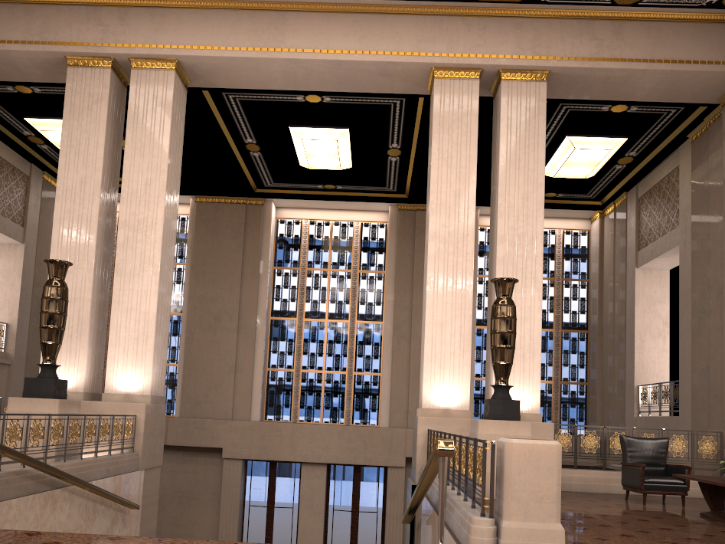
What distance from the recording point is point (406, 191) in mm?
16963

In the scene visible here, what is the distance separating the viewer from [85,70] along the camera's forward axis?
11.0 meters

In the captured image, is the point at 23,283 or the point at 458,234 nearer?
the point at 458,234

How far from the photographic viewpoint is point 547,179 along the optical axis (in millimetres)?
15814

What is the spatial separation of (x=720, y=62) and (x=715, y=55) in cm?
13

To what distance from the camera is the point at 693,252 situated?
12.3 metres

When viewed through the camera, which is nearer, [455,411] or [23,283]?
[455,411]

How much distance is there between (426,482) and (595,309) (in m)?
12.4

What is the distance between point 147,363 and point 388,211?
31.0 feet

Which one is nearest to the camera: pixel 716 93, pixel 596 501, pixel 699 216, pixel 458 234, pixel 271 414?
pixel 596 501

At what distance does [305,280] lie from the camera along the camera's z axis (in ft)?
58.2

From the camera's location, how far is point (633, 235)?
15.3 m

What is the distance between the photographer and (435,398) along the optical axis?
32.3ft

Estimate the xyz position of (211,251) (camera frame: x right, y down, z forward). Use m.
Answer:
(-3.84, -0.50, 17.29)

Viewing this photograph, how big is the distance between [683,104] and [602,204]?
220 inches

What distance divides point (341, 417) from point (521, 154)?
8926mm

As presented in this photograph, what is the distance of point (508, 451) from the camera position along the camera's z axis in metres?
4.57

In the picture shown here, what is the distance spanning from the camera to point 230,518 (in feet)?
51.2

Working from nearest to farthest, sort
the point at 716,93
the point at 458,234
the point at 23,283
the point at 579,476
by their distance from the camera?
the point at 579,476, the point at 458,234, the point at 716,93, the point at 23,283

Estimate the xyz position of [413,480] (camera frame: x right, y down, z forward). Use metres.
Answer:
(0.76, 3.12, 9.84)

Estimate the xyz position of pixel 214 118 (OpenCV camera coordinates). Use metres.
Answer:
(-2.80, -2.88, 13.18)

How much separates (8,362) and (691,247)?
14.2 metres

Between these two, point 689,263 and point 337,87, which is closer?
point 337,87
